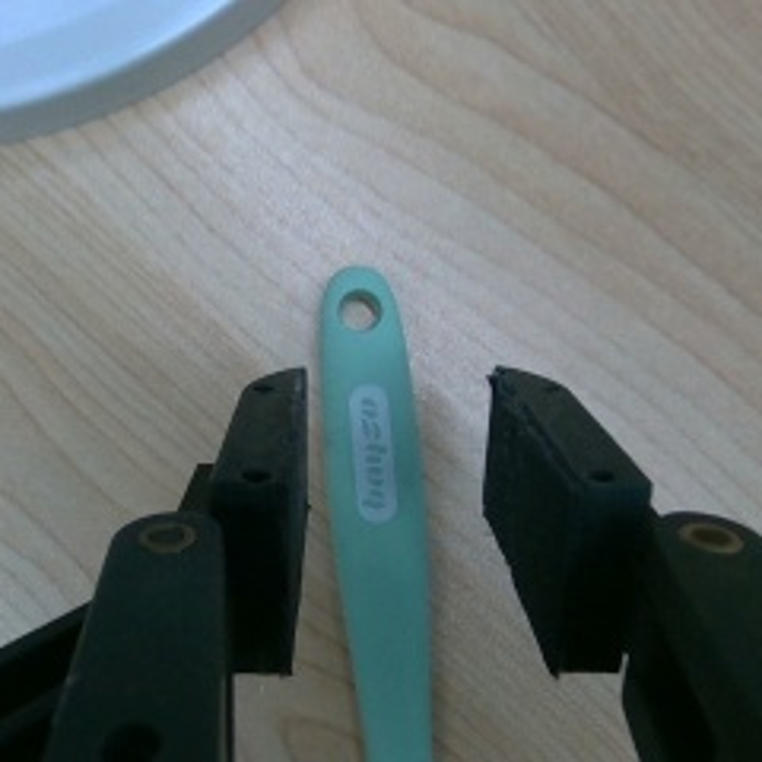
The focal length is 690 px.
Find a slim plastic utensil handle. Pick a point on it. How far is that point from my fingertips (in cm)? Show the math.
Where the fingertips would meet: pixel (396, 420), depth ≈ 11.2 cm
Slim plastic utensil handle: pixel (379, 515), depth ≈ 12.7 cm
Forward = object depth - fingertip depth = 12.7 - 11.2 = 1.5 cm
Right of the fingertips ≈ -0.2 cm
Down from the fingertips ≈ 1.8 cm
Straight-line distance = √(forward² + right² + down²) = √(1.5² + (-0.2)² + 1.8²) = 2.4 cm
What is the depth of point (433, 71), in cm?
13.7
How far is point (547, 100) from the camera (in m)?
0.137
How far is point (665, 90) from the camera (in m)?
0.138
